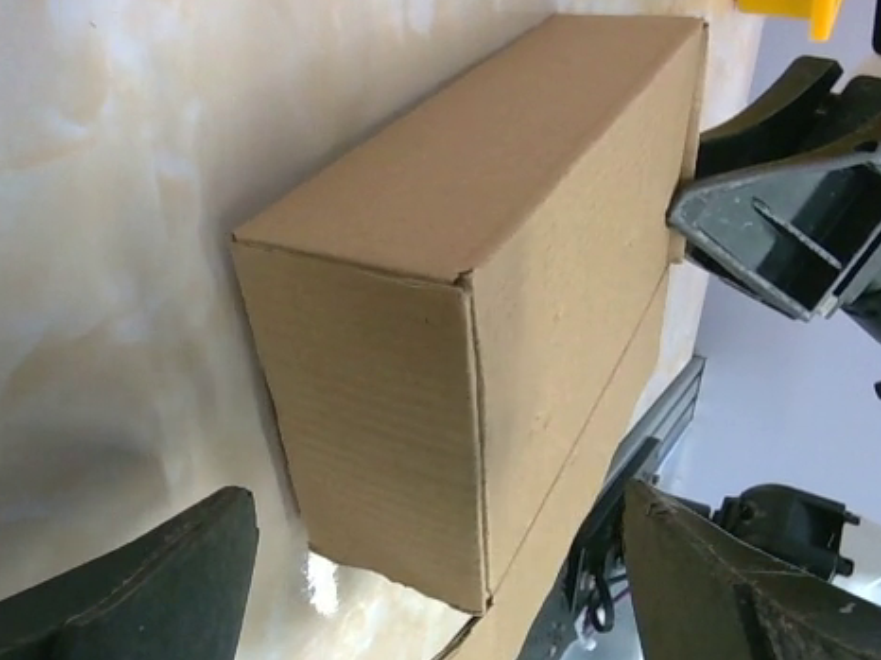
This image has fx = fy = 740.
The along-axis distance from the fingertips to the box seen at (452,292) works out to 1.2 centimetres.
